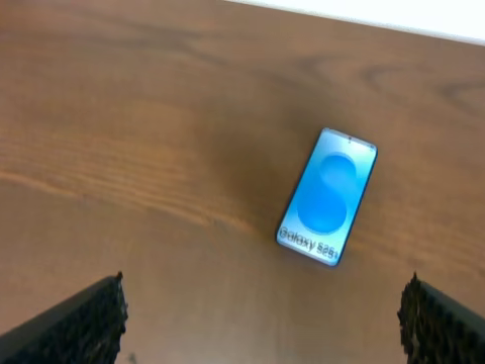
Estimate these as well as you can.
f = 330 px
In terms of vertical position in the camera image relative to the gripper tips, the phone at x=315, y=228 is further up.
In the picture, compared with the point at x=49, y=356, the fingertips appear higher.
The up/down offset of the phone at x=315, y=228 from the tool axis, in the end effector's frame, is 13.4 centimetres down.
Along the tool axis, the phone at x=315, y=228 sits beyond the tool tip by 23.5 centimetres.
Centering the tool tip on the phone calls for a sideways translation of 5.4 centimetres to the right.
